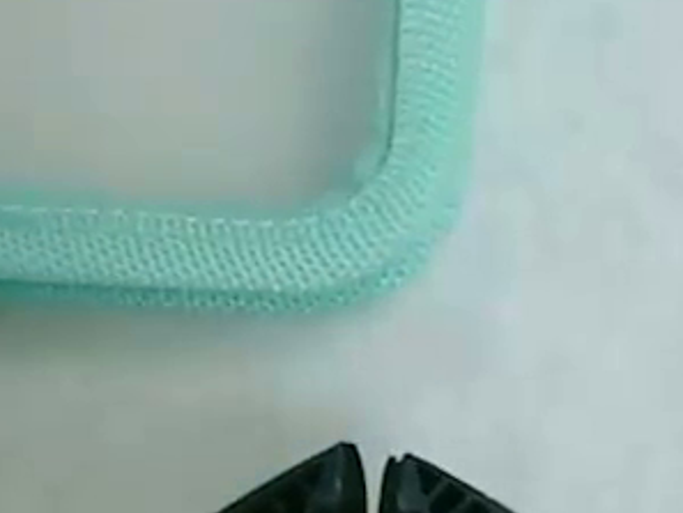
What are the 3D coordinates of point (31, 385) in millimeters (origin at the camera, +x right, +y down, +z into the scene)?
(-50, 21, 170)

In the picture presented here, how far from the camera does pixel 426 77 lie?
174 mm

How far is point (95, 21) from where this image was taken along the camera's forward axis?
0.184m

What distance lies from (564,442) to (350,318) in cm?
4.1

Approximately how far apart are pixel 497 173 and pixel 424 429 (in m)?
0.045

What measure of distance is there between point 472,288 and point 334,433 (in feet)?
0.110

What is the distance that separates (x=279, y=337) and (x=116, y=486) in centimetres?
3.5

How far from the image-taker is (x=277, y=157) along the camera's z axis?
0.179 metres

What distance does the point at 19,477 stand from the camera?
0.169m

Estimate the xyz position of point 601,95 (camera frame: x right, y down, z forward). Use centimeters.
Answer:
(4.5, -2.8, 17.9)

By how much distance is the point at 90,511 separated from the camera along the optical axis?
16.5cm

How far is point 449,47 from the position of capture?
0.176m

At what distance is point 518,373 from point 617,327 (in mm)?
18

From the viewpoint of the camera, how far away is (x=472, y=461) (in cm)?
16.7

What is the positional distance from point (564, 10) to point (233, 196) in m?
0.066

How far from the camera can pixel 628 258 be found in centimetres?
17.2

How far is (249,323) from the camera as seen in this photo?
17.3 centimetres

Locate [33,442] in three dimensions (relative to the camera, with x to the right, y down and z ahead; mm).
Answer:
(-50, 30, 171)
